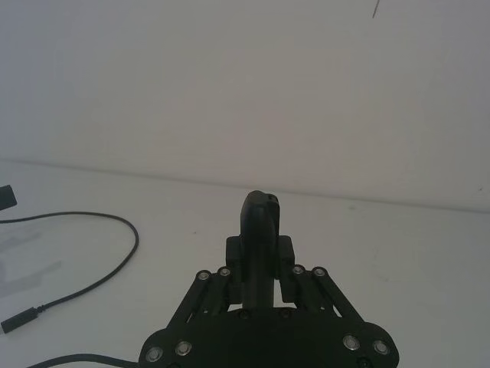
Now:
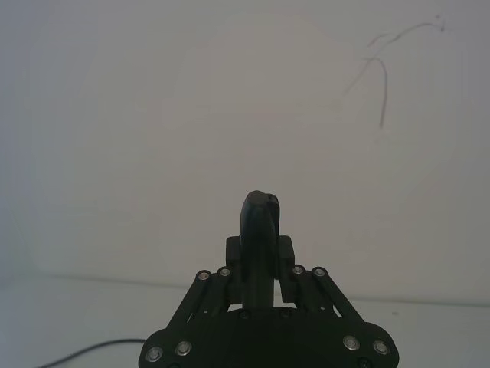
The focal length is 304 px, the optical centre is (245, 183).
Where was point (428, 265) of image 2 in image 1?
[386, 166]
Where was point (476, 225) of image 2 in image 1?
[438, 130]
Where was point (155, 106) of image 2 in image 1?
out of view
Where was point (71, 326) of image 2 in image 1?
[28, 198]
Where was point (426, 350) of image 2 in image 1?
[371, 233]
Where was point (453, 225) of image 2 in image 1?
[418, 129]
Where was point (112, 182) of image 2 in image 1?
[70, 51]
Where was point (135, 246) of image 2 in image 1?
[96, 127]
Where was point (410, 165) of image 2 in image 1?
[391, 62]
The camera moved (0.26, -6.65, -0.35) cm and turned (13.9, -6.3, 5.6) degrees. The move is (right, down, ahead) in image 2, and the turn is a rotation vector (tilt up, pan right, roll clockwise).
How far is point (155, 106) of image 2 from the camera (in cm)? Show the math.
Match in image 1: out of view, so can't triangulate
Depth by eye ≈ 53.1 cm
